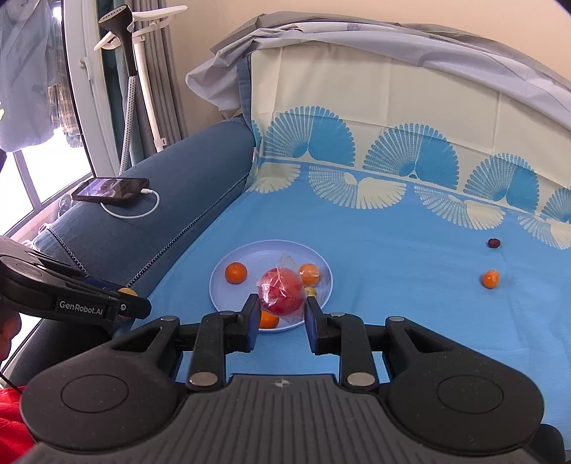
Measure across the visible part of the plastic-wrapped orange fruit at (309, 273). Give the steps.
Physical span ≈ 3.8 cm
Endpoints: (306, 263), (313, 285)
Apparent span = √((313 - 306)² + (285 - 263)²) = 23 px
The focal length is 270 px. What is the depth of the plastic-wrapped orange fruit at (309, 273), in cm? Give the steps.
Depth = focal length × physical span / apparent span = 270 × 3.8 / 23 = 44.6 cm
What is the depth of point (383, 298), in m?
0.41
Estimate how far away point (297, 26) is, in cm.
57.8
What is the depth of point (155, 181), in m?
0.47
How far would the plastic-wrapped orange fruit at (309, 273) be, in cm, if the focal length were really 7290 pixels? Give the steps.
Depth = focal length × physical span / apparent span = 7290 × 3.8 / 23 = 1204.4 cm
